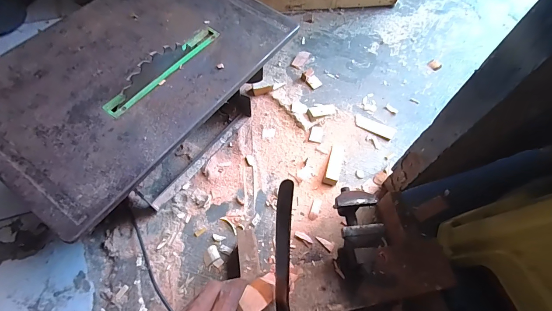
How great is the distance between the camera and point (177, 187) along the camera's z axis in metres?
0.64

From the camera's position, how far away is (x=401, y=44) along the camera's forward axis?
0.85m

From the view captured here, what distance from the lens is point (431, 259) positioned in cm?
49.3

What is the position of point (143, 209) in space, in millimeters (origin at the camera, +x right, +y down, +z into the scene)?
(-281, 115, 628)

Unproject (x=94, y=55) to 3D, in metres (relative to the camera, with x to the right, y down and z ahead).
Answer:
(-0.298, -0.164, 0.487)

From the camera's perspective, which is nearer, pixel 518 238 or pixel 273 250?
pixel 518 238

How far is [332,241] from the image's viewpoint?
1.974 feet

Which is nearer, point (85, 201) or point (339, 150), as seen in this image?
point (85, 201)

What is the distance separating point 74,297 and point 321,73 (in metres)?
0.73

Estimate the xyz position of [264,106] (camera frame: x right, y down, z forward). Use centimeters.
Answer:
(-2.9, -12.4, 74.3)

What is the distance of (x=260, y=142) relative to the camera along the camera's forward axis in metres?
0.70

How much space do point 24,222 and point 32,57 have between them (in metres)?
0.33

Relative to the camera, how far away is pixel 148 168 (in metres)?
0.41

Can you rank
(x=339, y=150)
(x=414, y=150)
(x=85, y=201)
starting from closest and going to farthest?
(x=85, y=201) < (x=414, y=150) < (x=339, y=150)

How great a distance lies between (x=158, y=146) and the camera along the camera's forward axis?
0.42 meters

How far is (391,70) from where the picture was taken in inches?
31.67

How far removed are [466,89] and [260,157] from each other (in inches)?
16.54

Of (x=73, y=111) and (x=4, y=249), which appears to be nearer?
(x=73, y=111)

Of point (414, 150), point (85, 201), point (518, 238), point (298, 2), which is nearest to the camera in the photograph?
point (85, 201)

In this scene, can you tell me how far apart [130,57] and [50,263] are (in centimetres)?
41.9

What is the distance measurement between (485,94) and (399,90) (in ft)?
1.38

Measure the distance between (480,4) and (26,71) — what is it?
118.8 centimetres

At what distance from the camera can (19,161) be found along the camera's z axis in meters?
0.40
